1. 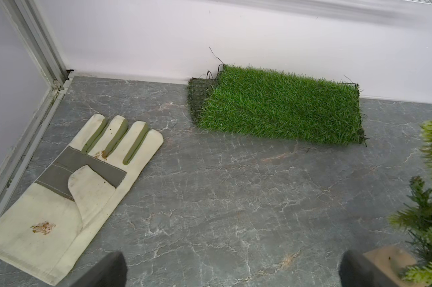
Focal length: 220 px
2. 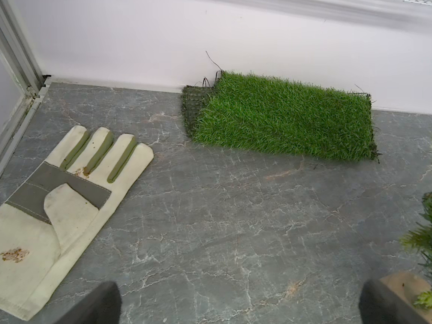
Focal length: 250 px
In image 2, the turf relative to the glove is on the right.
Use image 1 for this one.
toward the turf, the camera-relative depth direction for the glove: farther
